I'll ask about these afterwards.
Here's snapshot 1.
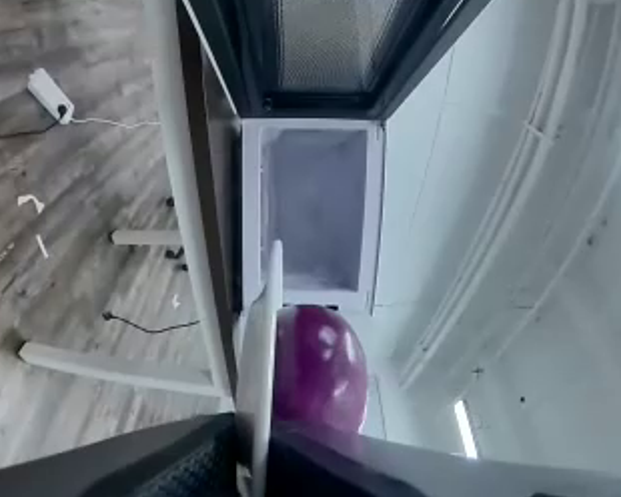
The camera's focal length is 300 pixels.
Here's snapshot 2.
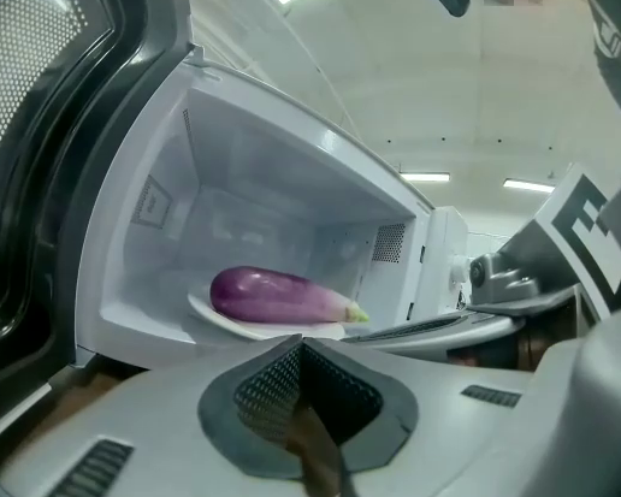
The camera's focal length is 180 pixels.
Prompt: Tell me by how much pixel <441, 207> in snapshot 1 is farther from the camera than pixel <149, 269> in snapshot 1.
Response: 130.4 cm farther.

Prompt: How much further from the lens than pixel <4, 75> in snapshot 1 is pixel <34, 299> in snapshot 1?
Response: Around 19.6 cm deeper.

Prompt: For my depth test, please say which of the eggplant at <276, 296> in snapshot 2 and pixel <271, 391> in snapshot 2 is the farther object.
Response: That's the eggplant at <276, 296> in snapshot 2.

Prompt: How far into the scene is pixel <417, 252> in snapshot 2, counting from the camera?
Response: Roughly 22.0 cm from the viewpoint.

